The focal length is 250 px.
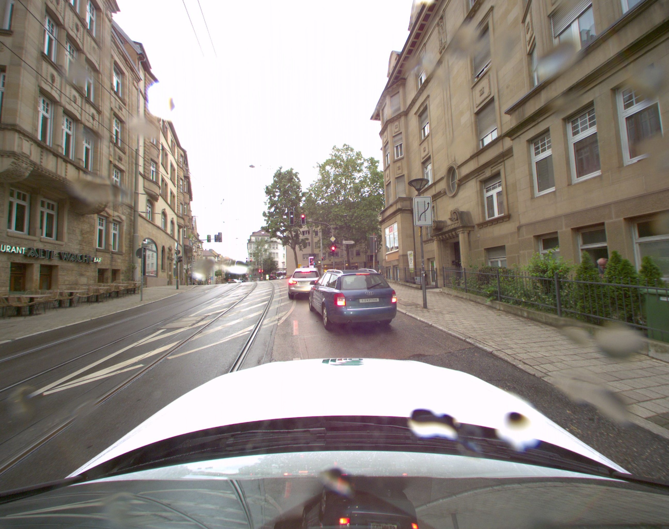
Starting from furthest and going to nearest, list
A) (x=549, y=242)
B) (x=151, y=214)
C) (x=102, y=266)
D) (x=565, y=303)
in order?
1. (x=151, y=214)
2. (x=102, y=266)
3. (x=549, y=242)
4. (x=565, y=303)

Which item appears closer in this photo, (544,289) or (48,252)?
(544,289)

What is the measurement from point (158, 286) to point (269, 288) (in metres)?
13.2

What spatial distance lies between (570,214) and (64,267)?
2054 centimetres

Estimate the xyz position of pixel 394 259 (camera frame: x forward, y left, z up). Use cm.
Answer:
(1938, -429, 24)

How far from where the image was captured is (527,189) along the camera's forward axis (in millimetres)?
8346

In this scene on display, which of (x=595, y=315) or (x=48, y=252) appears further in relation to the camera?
(x=48, y=252)

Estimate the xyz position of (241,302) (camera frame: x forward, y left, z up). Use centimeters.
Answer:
(1165, 453, -179)

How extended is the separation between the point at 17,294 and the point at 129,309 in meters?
3.58

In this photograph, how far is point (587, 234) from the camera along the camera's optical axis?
7.11 metres

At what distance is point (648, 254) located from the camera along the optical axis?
5.70 m

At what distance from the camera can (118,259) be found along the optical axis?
16.6 meters

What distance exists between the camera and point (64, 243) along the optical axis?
12142 mm

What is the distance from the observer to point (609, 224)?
618cm

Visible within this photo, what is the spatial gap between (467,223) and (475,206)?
0.91 metres

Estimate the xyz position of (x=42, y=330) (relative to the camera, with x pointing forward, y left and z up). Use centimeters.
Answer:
(734, 868, -195)

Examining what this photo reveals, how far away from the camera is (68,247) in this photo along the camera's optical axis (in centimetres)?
1242

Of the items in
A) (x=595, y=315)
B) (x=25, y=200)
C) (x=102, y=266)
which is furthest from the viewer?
(x=102, y=266)

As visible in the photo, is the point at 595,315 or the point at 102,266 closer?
the point at 595,315

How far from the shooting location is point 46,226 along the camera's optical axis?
11532mm

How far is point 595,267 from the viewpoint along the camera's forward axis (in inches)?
203

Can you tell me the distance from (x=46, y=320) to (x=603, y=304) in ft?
51.4

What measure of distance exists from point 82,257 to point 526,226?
2044cm
